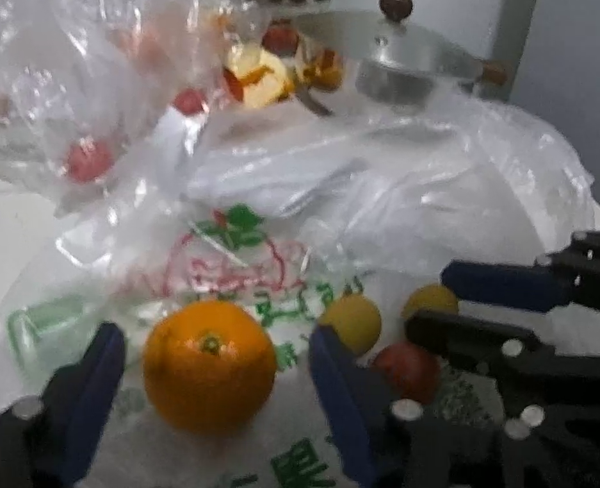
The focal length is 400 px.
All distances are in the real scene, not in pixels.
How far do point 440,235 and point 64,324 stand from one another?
0.559 ft

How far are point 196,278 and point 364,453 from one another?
0.102 m

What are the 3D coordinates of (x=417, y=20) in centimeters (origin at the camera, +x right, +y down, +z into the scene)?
(22.7, -38.3, 59.4)

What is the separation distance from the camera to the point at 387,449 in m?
0.072

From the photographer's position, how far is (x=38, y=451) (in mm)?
57

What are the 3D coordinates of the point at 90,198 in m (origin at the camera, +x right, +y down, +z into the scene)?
(-0.114, -0.025, 0.193)

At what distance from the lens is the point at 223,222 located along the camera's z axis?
0.152 m

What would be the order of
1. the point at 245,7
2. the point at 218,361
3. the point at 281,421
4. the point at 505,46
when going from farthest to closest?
the point at 505,46 > the point at 245,7 > the point at 281,421 > the point at 218,361

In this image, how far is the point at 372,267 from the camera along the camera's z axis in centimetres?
18.4

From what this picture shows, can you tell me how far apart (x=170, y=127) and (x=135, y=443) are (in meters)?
0.117

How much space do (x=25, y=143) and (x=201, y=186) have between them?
0.448ft

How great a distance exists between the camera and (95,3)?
16.8cm

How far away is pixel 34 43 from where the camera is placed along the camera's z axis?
0.504ft

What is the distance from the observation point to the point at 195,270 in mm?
152

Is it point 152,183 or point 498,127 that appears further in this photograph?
point 498,127

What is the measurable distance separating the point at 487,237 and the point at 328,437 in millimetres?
118

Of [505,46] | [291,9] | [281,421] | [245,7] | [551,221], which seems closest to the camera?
[281,421]

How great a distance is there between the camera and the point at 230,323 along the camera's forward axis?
0.119 metres

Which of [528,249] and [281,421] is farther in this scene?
[528,249]

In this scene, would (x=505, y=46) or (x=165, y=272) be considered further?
(x=505, y=46)

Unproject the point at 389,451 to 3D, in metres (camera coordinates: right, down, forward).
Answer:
(0.020, 0.042, 0.072)

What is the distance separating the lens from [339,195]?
0.171 meters

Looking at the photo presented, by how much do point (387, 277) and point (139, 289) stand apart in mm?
114
